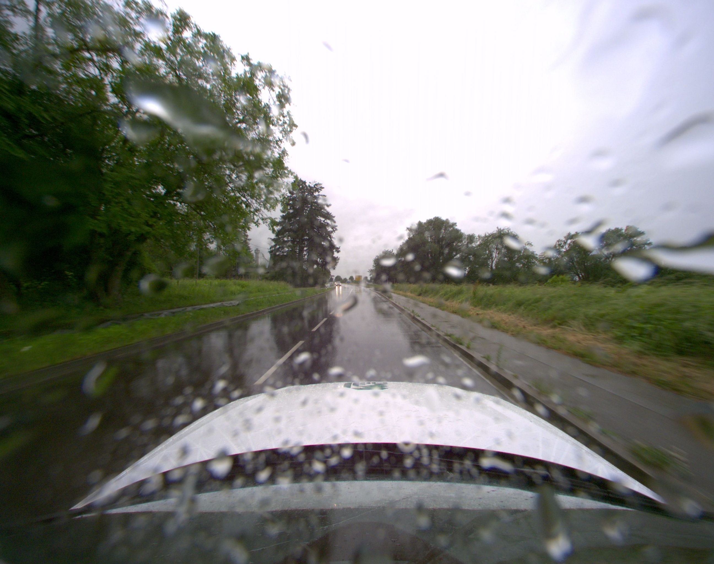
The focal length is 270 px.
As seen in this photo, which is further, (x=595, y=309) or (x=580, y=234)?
(x=580, y=234)

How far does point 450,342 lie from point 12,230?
14401mm

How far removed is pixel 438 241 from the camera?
6873cm

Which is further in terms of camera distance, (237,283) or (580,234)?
(580,234)

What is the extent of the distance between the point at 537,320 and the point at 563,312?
775 millimetres

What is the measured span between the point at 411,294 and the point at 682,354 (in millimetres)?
21289

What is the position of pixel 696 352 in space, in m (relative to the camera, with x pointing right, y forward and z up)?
(5.27, 4.21, -1.13)

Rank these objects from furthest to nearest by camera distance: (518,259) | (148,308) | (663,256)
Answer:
1. (663,256)
2. (518,259)
3. (148,308)

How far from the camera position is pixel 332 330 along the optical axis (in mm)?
8626

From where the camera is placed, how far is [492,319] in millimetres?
8900

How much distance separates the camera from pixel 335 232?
5958 centimetres

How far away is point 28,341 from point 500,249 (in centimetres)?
7340

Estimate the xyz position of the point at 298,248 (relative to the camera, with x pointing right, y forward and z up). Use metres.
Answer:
(-15.19, 64.09, 7.49)

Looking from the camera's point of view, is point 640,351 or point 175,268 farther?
point 175,268

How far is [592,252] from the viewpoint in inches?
2866

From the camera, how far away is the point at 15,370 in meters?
4.34

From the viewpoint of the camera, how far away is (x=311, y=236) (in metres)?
55.8

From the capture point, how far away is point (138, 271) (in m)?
15.9

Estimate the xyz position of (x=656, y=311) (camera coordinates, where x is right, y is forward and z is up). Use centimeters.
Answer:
(559, 507, -57)

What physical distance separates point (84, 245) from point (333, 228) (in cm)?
4969

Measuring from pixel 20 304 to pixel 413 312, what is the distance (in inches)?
549

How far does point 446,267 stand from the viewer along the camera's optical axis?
70.7 metres

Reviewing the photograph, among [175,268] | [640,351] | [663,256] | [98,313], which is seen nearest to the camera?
[640,351]
